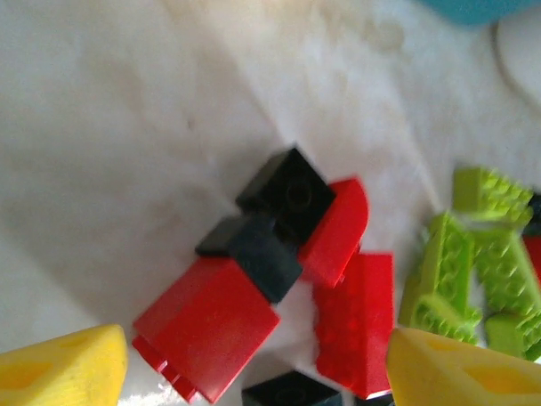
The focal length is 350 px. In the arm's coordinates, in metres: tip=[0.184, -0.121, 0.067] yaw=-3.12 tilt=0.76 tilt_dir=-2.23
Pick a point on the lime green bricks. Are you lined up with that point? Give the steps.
Lime green bricks: pixel (450, 267)
Going straight down, the gripper lands at: (212, 325)
Gap right in the image ~ 0.164 m
Gap up in the image ~ 0.016 m
Image right, in the arm's axes = (cos(yaw), sin(yaw)) = (cos(-3.12), sin(-3.12)) = (-1.000, -0.022)
Image up, in the arm's axes = (-sin(yaw), cos(yaw)) = (0.022, -1.000)
Move = gap right * image right + gap up * image up = 0.164 * (-1.000, -0.022) + 0.016 * (0.022, -1.000) = (-0.164, -0.020) m
Target = tip + move = (0.184, -0.121) + (-0.164, -0.020) = (0.020, -0.141) m
Length of the move = sqrt((-0.164)**2 + (-0.020)**2) = 0.165 m
Lined up (within 0.02 m)? 0.165 >= 0.02, so no
